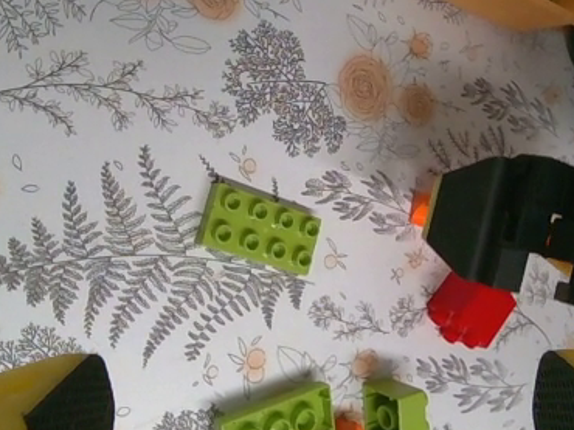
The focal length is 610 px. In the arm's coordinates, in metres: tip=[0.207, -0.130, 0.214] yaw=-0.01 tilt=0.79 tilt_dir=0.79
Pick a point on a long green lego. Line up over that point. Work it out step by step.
Long green lego: pixel (283, 429)
Going straight down, the gripper lands at: (49, 274)
Gap right in the picture ≈ 0.110 m
Gap up in the picture ≈ -0.084 m
Picture right, in the arm's axes = (cos(yaw), sin(yaw)) = (cos(-0.01), sin(-0.01)) = (1.000, -0.010)
Picture up, in the arm's axes = (-sin(yaw), cos(yaw)) = (0.010, 1.000)
Move = gap right × picture right + gap up × picture up = 0.110 × (1.000, -0.010) + (-0.084) × (0.010, 1.000) = (0.109, -0.085) m
New position = tip + move = (0.207, -0.130) + (0.109, -0.085) = (0.316, -0.215) m
Length of the move = √(0.109² + (-0.085)²) = 0.138 m
Lined up to begin with (within 0.02 m)? 0.138 ≥ 0.02, so no
